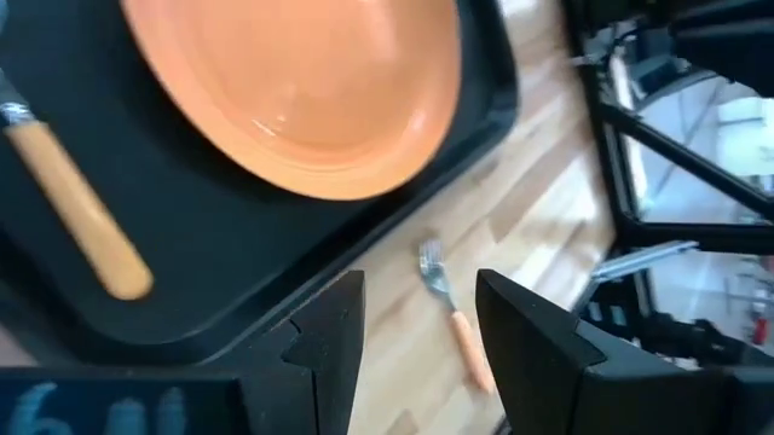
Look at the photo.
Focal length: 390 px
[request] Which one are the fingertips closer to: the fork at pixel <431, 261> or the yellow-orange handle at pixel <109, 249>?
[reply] the yellow-orange handle
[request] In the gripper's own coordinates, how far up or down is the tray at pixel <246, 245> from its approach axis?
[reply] 4.8 centimeters down
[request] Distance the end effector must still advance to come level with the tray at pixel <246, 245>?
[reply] 13.9 centimeters
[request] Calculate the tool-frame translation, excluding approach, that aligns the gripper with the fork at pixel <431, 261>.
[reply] 2.9 centimeters right, then 11.0 centimeters down
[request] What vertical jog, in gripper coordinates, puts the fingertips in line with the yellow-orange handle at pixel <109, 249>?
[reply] 2.8 centimeters down
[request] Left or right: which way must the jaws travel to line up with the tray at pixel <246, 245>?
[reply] left
